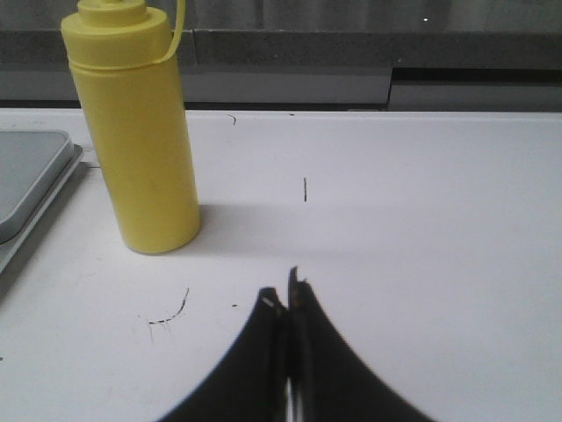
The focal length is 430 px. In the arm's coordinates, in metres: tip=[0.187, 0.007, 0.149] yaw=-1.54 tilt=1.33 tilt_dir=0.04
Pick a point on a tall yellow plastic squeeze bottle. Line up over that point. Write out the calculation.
Tall yellow plastic squeeze bottle: pixel (136, 132)
Where the gripper would land: below the image
Error right in the image ≈ -0.091 m
Error up in the image ≈ 0.162 m
Image right, in the arm's axes = (cos(yaw), sin(yaw)) = (cos(-1.54), sin(-1.54)) = (0.031, -1.000)
Image up, in the arm's axes = (-sin(yaw), cos(yaw)) = (1.000, 0.031)
Move = error right · image right + error up · image up = -0.091 · (0.031, -1.000) + 0.162 · (1.000, 0.031) = (0.159, 0.096) m
Goal = tip + move = (0.187, 0.007) + (0.159, 0.096) = (0.346, 0.103) m
Length of the move = √(0.159² + 0.096²) = 0.186 m
Lined up before moving (within 0.02 m)? 0.186 ≥ 0.02, so no
